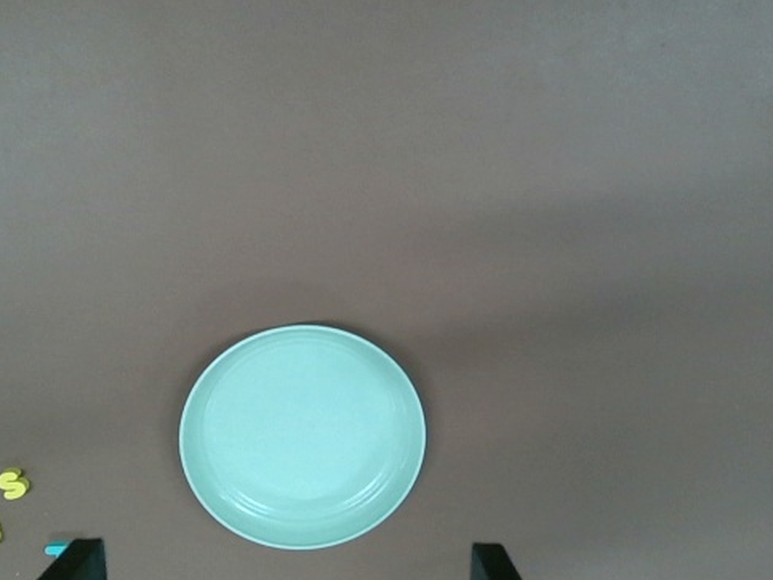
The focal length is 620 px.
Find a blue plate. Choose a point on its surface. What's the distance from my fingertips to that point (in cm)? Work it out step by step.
Where the fingertips would meet: at (294, 556), depth ≈ 16.4 cm
Blue plate: at (301, 439), depth ≈ 52.2 cm
Ahead = object depth - fingertip depth = 52.2 - 16.4 = 35.8 cm
Right of the fingertips ≈ -1.7 cm
Down from the fingertips ≈ 3.2 cm
Total distance = sqrt(ahead^2 + right^2 + down^2) = sqrt(35.8^2 + (-1.7)^2 + 3.2^2) = 36.0 cm
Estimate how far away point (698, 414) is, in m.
0.55
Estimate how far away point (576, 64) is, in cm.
45.6
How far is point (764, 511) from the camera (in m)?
0.58
